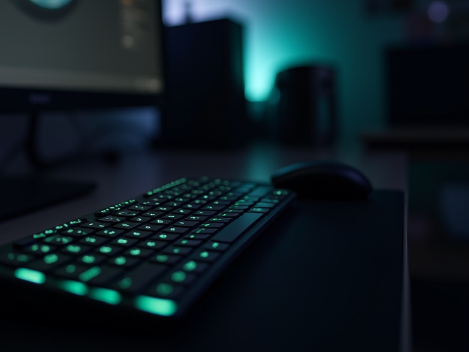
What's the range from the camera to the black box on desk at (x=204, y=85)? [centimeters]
Approx. 119.6 cm.
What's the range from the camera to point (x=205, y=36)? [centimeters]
Approx. 118.7 cm.
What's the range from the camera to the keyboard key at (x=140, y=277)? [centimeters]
Approx. 36.7 cm.
